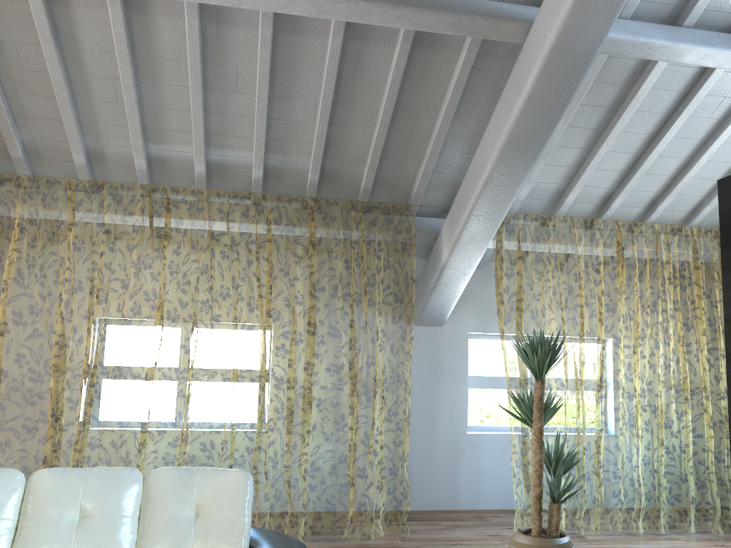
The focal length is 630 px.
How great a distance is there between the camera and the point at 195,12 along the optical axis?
3.67 m

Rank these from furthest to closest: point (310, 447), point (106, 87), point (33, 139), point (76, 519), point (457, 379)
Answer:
point (310, 447), point (457, 379), point (33, 139), point (106, 87), point (76, 519)

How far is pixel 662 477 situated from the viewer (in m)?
15.0

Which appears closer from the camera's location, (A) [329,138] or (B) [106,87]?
(B) [106,87]

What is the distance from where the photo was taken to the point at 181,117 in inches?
173

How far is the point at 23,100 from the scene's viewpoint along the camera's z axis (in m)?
4.21

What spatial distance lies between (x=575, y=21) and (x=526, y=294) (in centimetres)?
855

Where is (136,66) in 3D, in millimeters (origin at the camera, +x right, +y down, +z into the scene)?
(-1456, -1324, 4029)

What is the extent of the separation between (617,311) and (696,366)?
1.85 metres

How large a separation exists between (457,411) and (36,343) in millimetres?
7450

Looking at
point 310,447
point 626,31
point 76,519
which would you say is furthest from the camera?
point 310,447

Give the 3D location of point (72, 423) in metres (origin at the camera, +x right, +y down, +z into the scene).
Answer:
(-4.59, 2.34, 9.91)

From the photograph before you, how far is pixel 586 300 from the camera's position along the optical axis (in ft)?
37.7

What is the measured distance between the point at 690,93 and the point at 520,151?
1.44 metres

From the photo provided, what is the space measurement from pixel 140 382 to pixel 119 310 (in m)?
1.20

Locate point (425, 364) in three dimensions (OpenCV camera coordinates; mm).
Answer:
(557, 833, 5841)

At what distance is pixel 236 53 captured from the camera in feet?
13.1

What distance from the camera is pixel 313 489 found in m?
9.81

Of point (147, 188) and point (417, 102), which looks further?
point (147, 188)

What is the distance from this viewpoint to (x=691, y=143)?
488 centimetres

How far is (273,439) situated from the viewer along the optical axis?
391 inches

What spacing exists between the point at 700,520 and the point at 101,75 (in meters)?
11.5

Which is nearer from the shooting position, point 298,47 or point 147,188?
point 298,47
